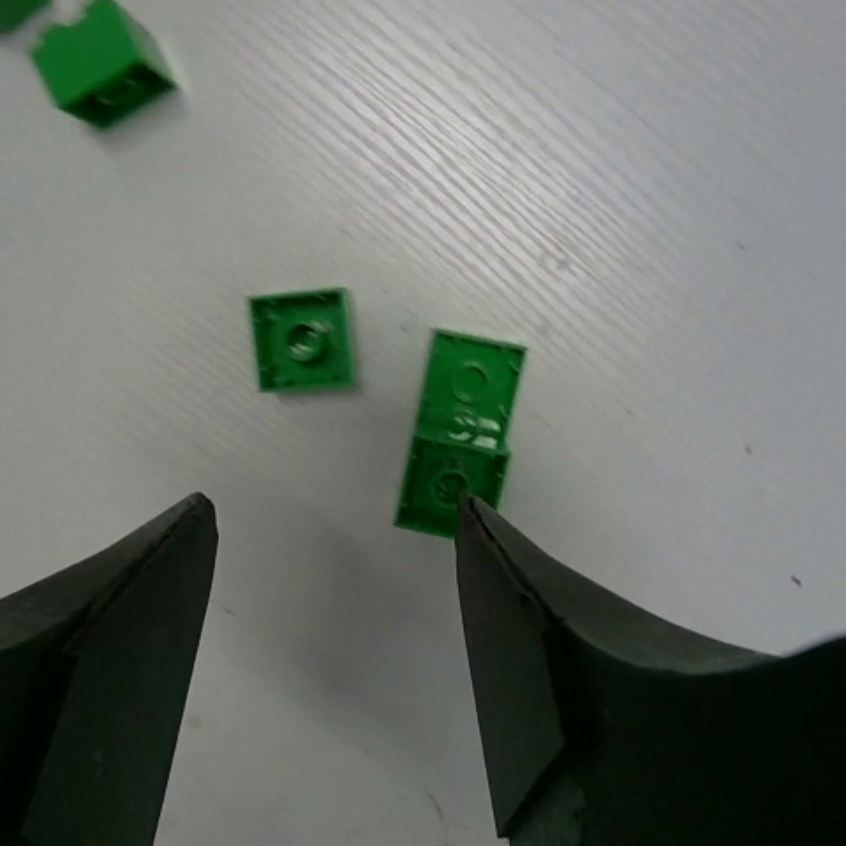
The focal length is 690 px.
Q: On the horizontal interval spanning the centers of the green brick at (302, 330) and the lime green lego at (103, 66), which end, left or right, is the green brick at (302, 330) at?
A: Right.
Q: Would denying that the lime green lego at (103, 66) is to the left of the green brick at (302, 330) be a mistake?
A: Yes.
Q: Sweeping upward from the bottom border of the picture, would the green brick at (302, 330) be reached before the lime green lego at (103, 66)?
A: Yes.
